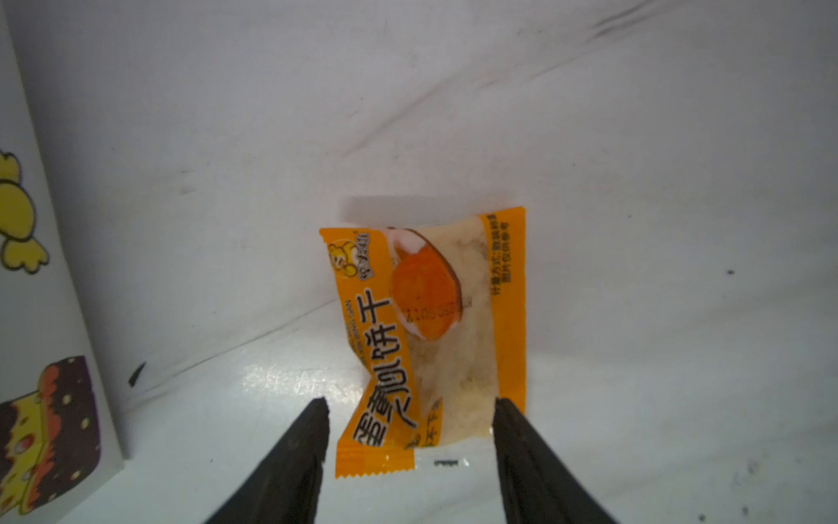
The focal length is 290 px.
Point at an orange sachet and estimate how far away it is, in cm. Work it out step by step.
Location: (435, 326)
Opposite edges: (423, 227), (436, 444)
Span in pixels = √((436 - 423)² + (444 - 227)²) = 217 px
Physical span ≈ 7.6 cm
Depth = focal length · physical span / span in pixels = 290 · 7.6 / 217 = 10.2 cm
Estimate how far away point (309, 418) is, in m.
0.082
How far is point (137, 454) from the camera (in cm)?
14.2
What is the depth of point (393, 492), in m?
0.137
